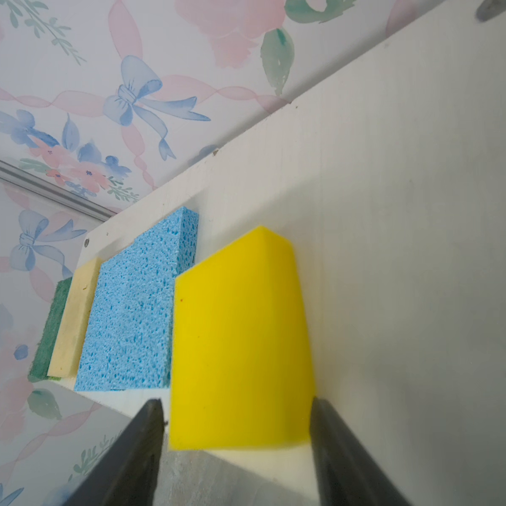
> Distance from the jaw tips to the bright yellow sponge @ x=241, y=394 along the approach axis?
1.3 centimeters
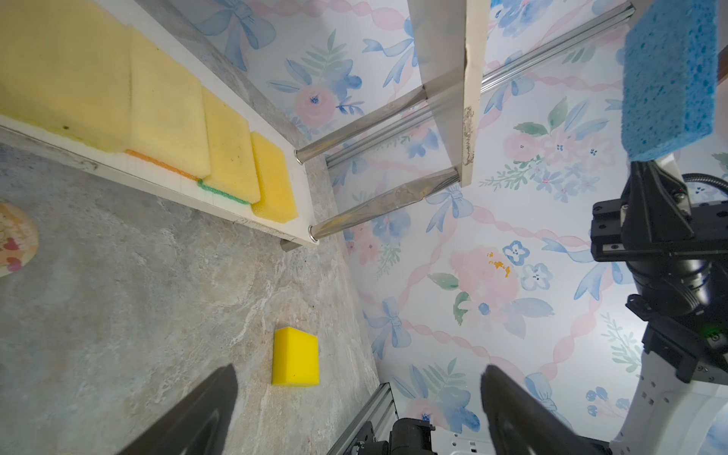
> Distance from the jaw tips to the yellow sponge @ x=294, y=345 along the approach axis?
21.7 centimeters
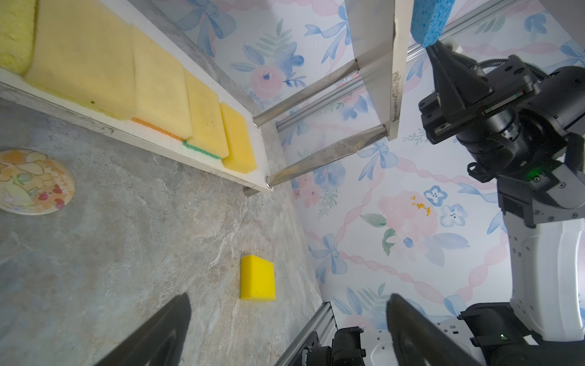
> Distance from the jaw tips to the yellow sponge @ x=257, y=276 along the approach axis?
22.0 centimeters
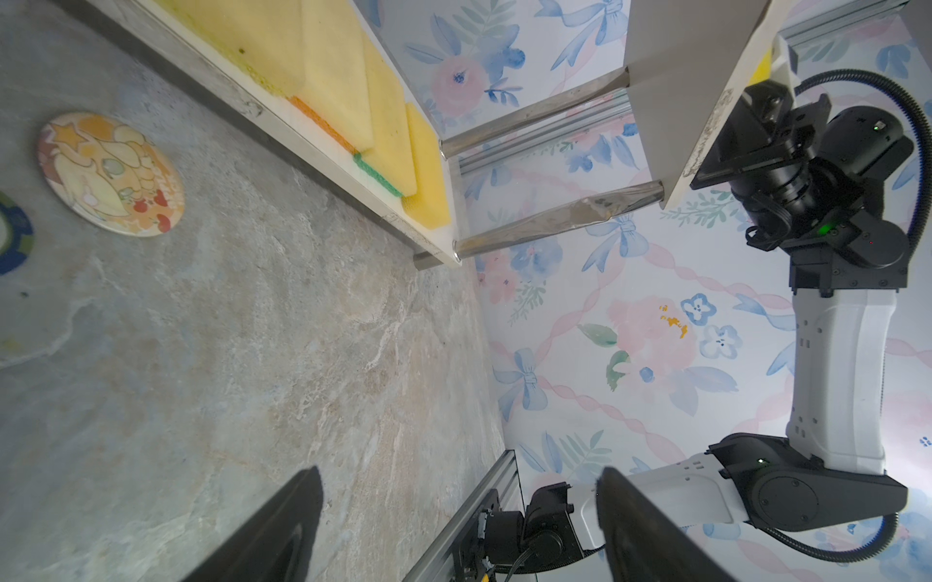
> Distance from the jaw tips to the patterned round disc @ x=108, y=172 along the approach axis?
11.1 centimeters
